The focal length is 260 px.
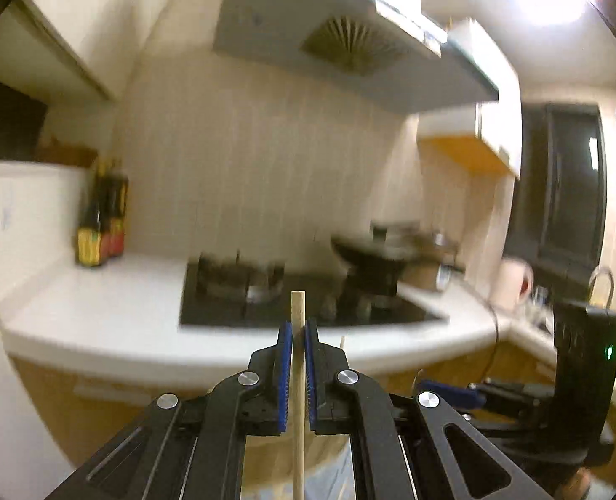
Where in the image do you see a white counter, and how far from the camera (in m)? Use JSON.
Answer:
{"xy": [109, 313], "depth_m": 0.352}

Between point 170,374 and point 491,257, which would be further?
point 491,257

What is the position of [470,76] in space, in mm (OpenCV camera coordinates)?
(511, -552, 552)

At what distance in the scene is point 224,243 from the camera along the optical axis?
876mm

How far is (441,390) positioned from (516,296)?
1107 mm

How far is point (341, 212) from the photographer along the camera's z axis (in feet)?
3.383

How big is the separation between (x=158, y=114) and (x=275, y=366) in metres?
0.917

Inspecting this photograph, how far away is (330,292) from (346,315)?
15.2cm

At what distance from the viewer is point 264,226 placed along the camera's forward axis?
0.921 meters

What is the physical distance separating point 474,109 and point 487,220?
0.689 m

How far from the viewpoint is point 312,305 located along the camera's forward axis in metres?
0.612

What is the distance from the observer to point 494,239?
1.244 meters

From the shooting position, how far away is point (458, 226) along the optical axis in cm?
135.9

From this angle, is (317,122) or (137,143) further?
(317,122)

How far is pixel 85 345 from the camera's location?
0.820 feet

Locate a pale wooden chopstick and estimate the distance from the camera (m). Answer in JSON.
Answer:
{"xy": [298, 389], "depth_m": 0.120}

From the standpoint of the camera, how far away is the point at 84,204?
0.506 meters

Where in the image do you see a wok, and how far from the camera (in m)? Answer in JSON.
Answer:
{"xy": [366, 259], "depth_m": 0.719}

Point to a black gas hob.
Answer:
[318,300]

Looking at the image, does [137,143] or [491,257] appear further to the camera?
[491,257]

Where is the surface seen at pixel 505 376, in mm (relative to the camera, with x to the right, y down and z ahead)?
(798, 488, 712)
